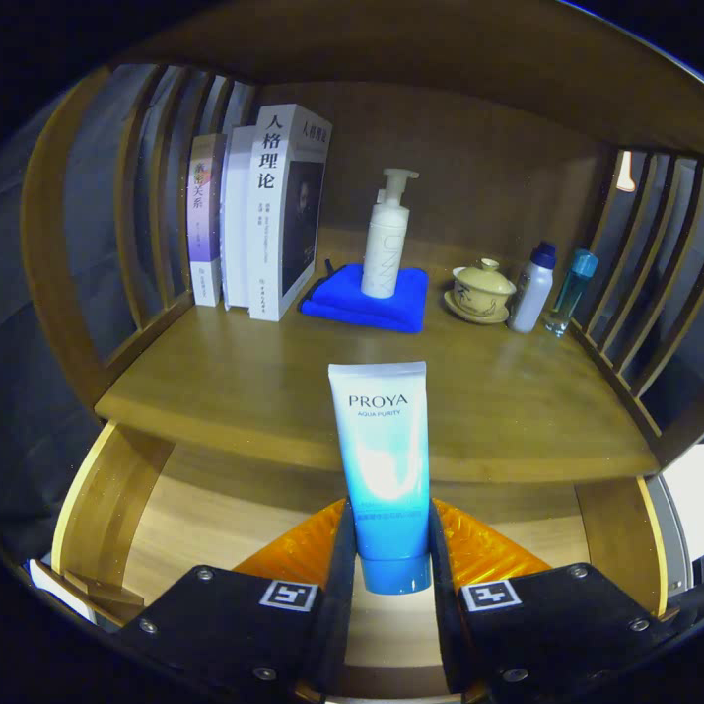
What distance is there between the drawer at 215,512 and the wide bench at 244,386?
6.0 in.
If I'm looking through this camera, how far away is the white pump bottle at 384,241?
13.3 in.
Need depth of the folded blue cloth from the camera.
14.0 in.
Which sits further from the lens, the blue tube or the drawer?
The drawer.
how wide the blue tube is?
1.3 in.
